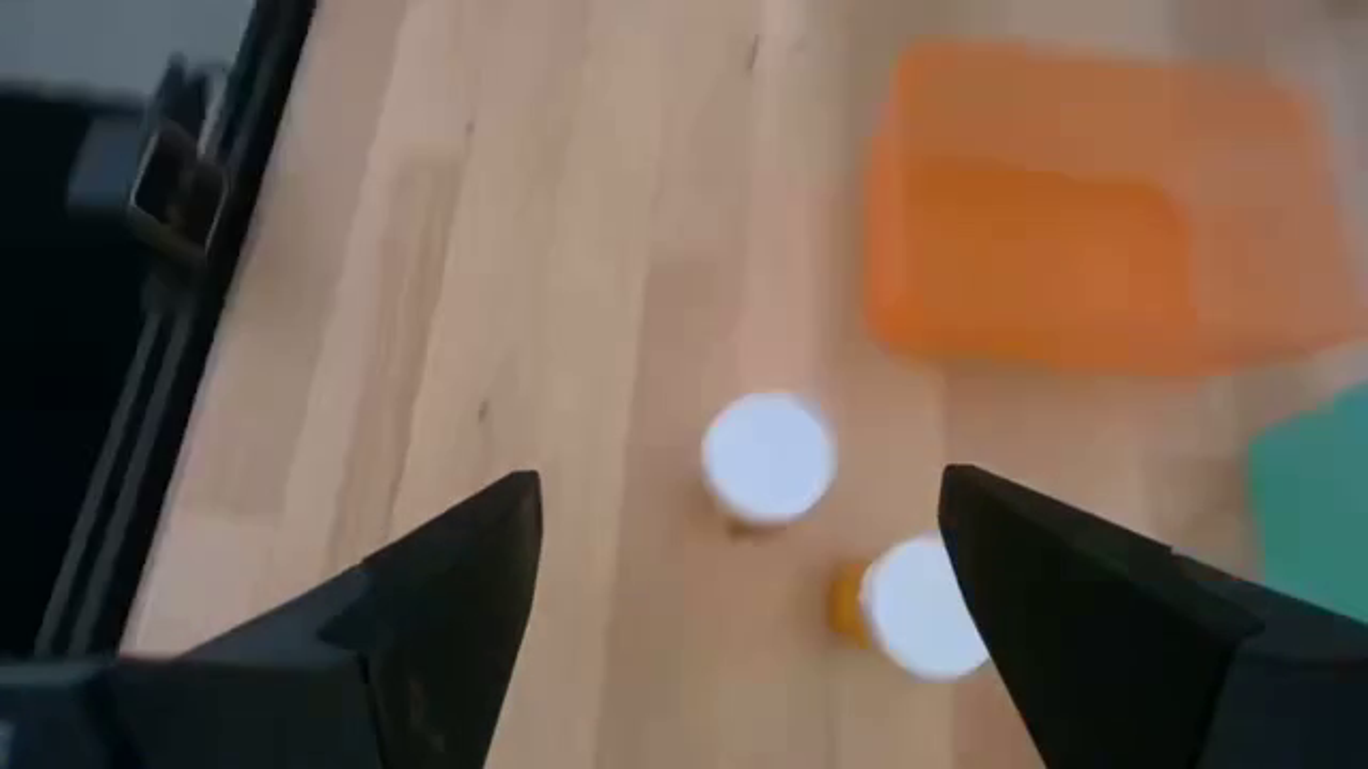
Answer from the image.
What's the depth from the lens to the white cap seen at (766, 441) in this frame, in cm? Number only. 23.7
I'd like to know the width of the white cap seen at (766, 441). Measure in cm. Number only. 4.6
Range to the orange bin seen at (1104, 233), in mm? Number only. 347
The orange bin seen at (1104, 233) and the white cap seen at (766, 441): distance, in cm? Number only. 23.6
